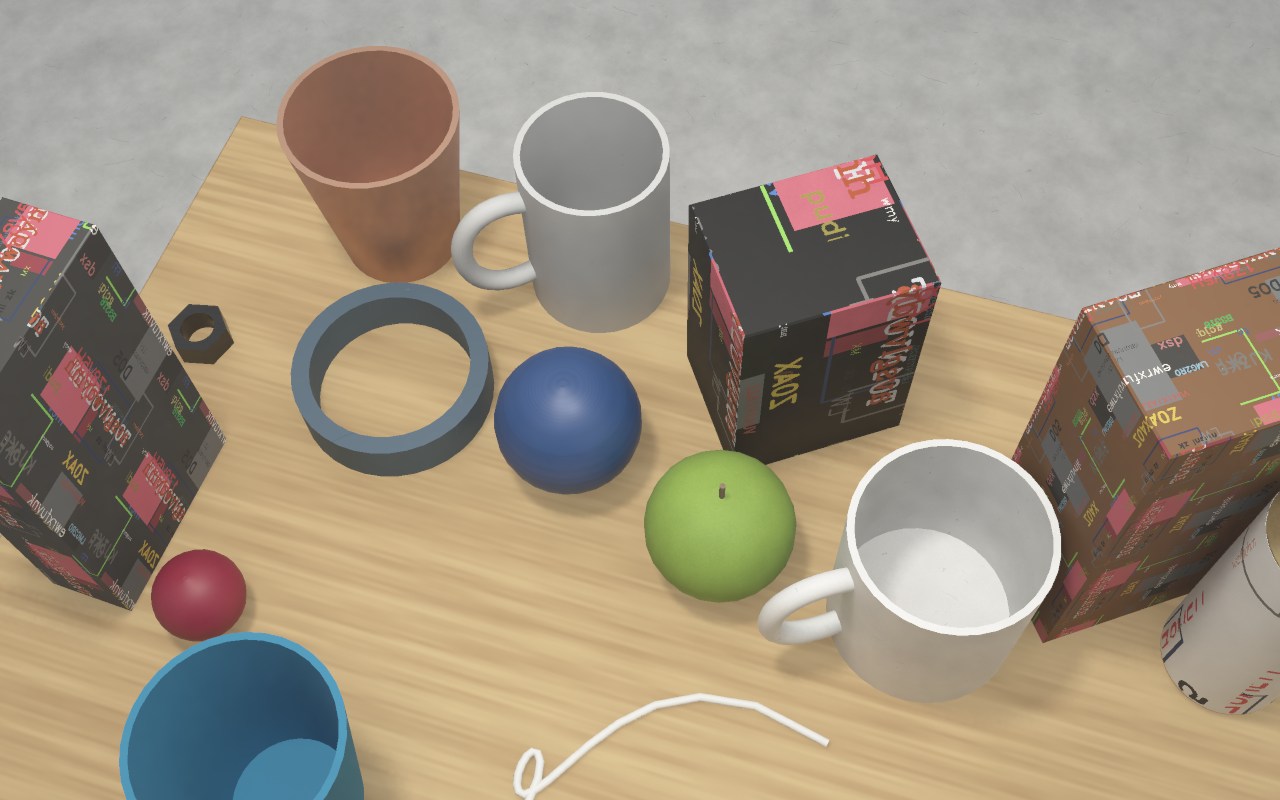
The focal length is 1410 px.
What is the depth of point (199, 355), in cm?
68.7
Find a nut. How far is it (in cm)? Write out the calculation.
Location: (195, 322)
Edges: (189, 304), (212, 363)
Apparent span = √((212 − 189)² + (363 − 304)²) = 63 px
Real span ≈ 3.3 cm
Distance = focal length × real span / apparent span = 1410 × 3.3 / 63 = 73.9 cm
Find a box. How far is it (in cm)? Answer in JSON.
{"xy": [806, 309], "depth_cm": 55.6}
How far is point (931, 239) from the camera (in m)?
1.592
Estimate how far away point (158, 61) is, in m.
1.746
